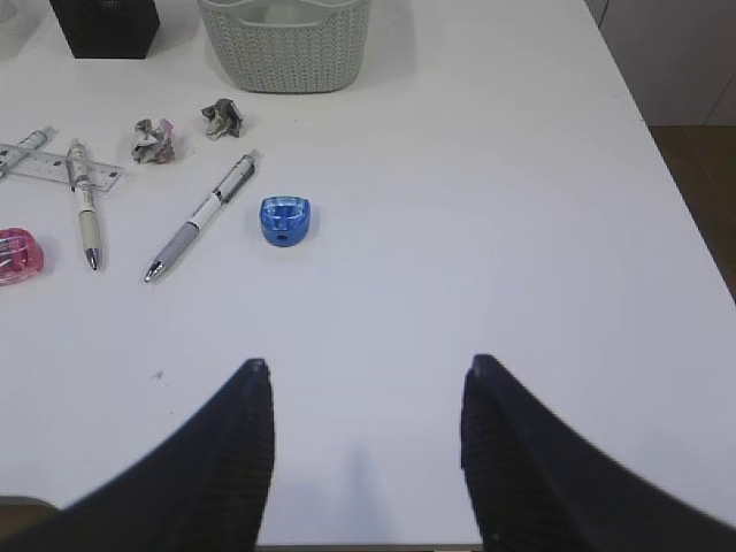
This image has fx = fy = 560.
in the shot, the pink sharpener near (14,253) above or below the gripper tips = above
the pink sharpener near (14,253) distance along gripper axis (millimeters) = 270
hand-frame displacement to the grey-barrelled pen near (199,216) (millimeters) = left 120 / down 79 / forward 307
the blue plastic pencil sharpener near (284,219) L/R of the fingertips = left
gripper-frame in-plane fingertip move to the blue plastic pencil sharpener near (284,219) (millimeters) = left 54 / down 76
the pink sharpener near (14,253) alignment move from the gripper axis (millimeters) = left 240 / down 91
